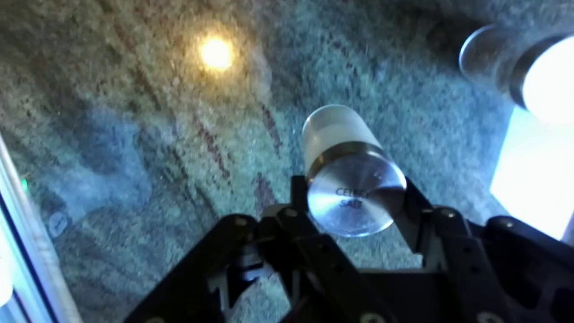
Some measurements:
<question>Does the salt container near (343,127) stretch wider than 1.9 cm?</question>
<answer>yes</answer>
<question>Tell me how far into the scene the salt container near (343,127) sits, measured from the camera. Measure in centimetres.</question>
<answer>17.3 cm</answer>
